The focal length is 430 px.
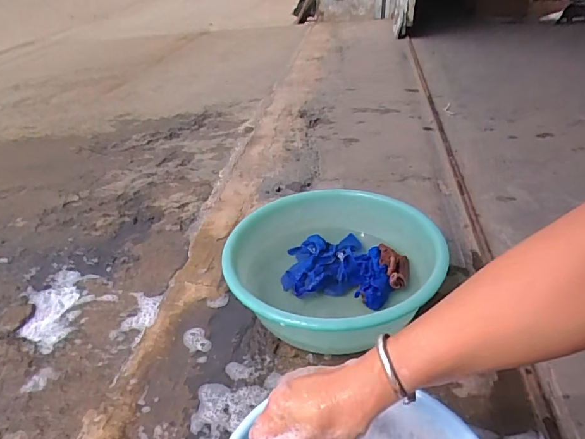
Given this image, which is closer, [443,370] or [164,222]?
[443,370]

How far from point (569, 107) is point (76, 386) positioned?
1.65m

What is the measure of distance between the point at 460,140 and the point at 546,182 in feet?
0.88

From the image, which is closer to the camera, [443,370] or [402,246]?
[443,370]

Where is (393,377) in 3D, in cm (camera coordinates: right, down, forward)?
(8.0, 12.5, 34.4)

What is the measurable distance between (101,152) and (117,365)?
103.6 centimetres

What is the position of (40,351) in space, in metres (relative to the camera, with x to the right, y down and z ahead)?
(-0.431, 0.226, 0.743)

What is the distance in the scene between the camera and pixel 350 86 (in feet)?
5.72

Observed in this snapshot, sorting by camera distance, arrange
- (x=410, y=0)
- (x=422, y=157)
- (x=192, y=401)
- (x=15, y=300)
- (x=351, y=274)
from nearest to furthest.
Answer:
(x=192, y=401) → (x=351, y=274) → (x=15, y=300) → (x=422, y=157) → (x=410, y=0)

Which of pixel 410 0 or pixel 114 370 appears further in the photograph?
pixel 410 0

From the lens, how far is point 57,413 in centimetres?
63.1

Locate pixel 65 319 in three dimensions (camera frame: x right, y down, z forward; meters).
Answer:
(-0.419, 0.184, 0.801)

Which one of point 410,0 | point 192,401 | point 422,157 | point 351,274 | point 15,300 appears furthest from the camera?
point 410,0

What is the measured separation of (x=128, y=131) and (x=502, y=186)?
1.27 metres

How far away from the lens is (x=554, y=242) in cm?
29.6

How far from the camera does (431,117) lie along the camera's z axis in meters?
1.42

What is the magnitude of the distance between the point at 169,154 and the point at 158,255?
0.56 m

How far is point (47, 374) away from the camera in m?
0.69

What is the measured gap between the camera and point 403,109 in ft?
4.98

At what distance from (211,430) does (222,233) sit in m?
0.46

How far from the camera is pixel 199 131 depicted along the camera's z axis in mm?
1539

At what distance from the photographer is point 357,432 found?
1.128 ft

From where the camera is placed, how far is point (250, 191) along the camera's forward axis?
3.663 feet
